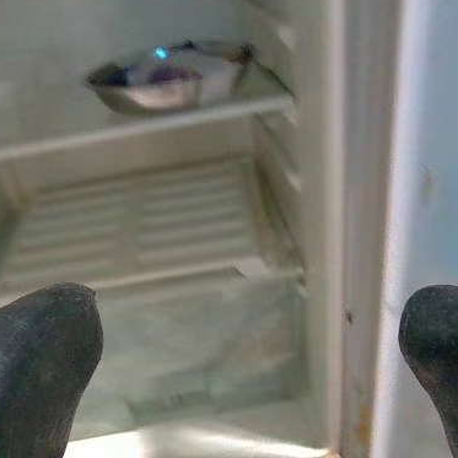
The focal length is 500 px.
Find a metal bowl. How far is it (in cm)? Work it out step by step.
Location: (155, 79)
Edges: (96, 93), (249, 62)
Apparent size = sqrt((249 - 96)^2 + (93 - 62)^2) = 156 px
Real size ≈ 13.9 cm
Depth = focal length * real size / apparent size = 500 * 13.9 / 156 = 44.6 cm
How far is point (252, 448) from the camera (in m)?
0.618
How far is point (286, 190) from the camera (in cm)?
52.5
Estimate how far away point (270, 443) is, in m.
0.619
